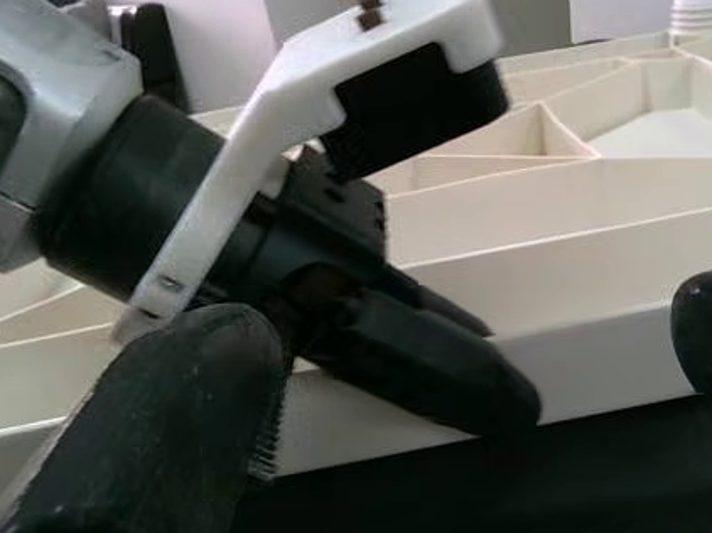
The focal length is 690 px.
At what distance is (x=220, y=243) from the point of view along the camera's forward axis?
5.89 inches

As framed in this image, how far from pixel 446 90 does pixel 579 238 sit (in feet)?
0.249

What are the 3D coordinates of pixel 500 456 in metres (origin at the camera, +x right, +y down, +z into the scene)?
(0.043, 0.056, 0.200)

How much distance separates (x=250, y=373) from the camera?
0.282 ft

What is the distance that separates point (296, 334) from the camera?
164 mm

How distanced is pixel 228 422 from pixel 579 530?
137 millimetres

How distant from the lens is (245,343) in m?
0.088

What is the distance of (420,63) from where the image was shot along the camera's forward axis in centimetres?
13.3

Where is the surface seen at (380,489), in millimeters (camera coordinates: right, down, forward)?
(7, 65, 199)

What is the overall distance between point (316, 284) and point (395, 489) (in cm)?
7.4

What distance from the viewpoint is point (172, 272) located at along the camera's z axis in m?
0.149

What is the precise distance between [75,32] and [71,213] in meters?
0.040

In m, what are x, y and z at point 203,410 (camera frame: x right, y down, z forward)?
(-0.016, 0.015, 0.074)

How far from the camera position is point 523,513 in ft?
0.613

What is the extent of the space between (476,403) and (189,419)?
0.379 feet

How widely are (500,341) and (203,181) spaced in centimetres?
9.2

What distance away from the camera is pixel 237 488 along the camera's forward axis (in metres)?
0.082

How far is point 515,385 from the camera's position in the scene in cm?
17.9
